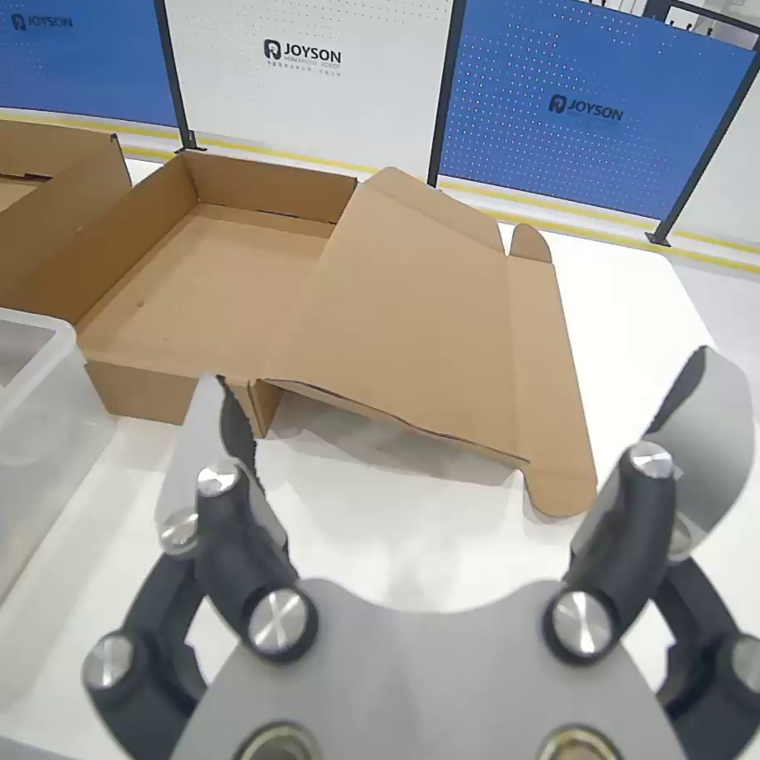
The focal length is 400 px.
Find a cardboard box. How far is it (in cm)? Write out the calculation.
Pixel: (400, 314)
Edges: (61, 245), (572, 365)
Apparent size = sqrt((572 - 61)^2 + (365 - 245)^2) = 525 px
True size: about 48.0 cm
Distance from the camera = focal length * true size / apparent size = 400 * 48.0 / 525 = 36.6 cm
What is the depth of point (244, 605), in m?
0.063
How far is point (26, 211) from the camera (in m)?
0.361
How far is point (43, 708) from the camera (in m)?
0.175
